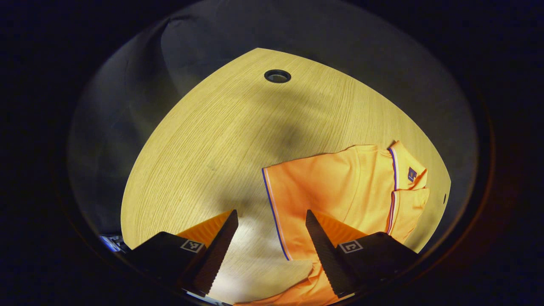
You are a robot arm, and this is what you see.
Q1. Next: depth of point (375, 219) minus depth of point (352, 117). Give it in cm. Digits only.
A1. -6

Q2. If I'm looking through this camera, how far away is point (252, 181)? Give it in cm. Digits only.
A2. 18

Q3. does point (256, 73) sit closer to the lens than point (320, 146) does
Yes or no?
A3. no

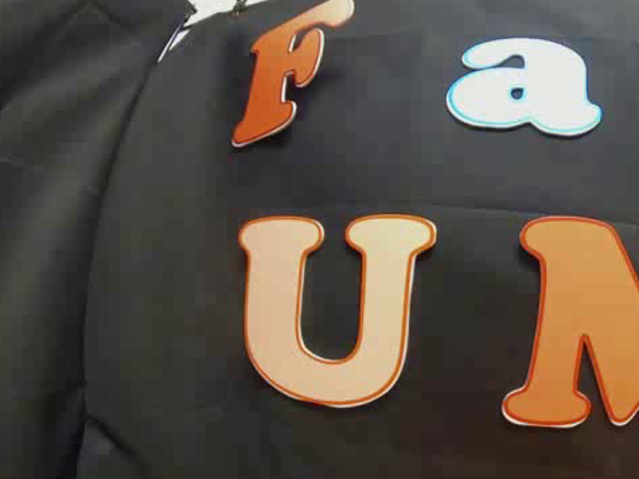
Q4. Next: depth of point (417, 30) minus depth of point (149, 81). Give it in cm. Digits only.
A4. -14

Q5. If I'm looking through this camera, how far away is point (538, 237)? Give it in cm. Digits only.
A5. 52

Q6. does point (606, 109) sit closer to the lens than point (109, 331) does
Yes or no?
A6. yes

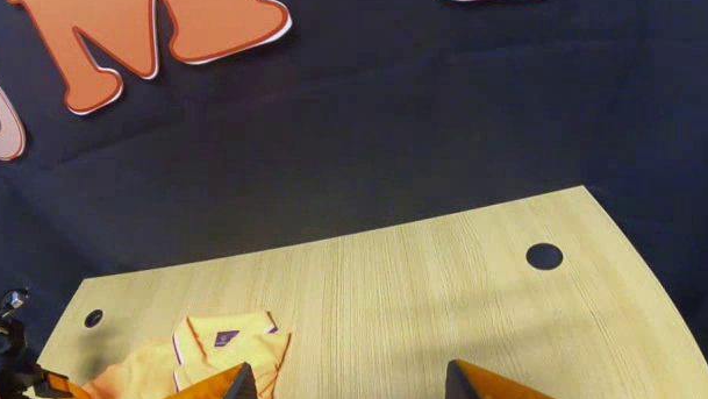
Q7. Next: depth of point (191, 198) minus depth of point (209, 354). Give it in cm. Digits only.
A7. 9

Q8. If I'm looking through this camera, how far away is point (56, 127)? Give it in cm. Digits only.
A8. 44

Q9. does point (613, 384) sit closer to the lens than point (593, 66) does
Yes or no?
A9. yes

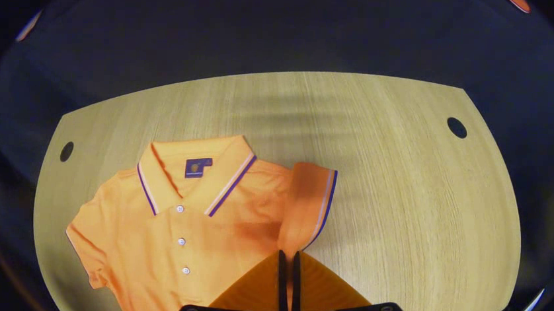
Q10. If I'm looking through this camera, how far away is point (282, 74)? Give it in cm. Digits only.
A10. 38

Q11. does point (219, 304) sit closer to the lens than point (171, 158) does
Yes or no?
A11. yes

